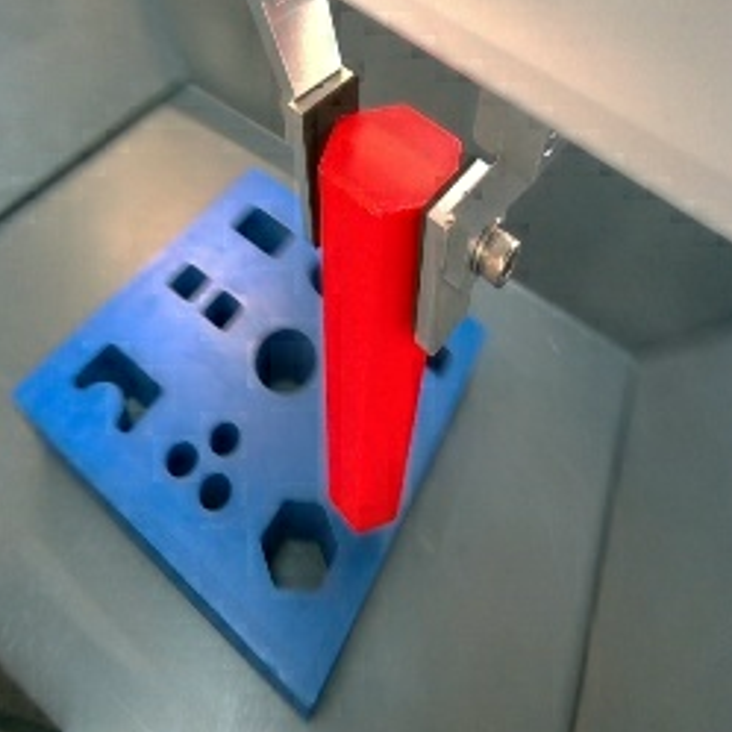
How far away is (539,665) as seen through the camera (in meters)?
0.29

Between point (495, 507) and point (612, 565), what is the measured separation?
3.29 inches

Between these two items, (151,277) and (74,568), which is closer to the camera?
(74,568)

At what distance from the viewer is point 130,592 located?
11.01 inches

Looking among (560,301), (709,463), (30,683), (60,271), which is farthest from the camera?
(560,301)

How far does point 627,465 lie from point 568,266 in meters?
0.14

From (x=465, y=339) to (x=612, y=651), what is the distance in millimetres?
178

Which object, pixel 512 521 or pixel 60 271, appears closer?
pixel 512 521

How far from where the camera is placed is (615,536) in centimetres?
33.3

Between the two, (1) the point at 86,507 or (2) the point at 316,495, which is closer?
(2) the point at 316,495

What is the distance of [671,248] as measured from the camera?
0.37 meters

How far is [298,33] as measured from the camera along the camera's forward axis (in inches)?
4.72

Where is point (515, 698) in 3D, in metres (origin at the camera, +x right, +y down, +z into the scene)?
(0.093, 0.154, 0.284)

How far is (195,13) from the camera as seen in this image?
479 mm

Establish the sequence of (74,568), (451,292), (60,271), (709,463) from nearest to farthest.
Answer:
(451,292), (74,568), (709,463), (60,271)

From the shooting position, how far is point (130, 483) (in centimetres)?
25.9

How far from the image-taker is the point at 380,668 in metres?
0.28

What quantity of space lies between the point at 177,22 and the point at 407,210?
0.51 meters

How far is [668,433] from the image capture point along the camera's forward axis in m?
0.35

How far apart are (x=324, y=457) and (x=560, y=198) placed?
0.26m

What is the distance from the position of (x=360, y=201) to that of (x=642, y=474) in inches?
12.74

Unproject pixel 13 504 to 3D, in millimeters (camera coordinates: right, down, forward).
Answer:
(-232, 68, 293)

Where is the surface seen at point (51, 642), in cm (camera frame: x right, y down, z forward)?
(-18.4, 12.1, 26.2)
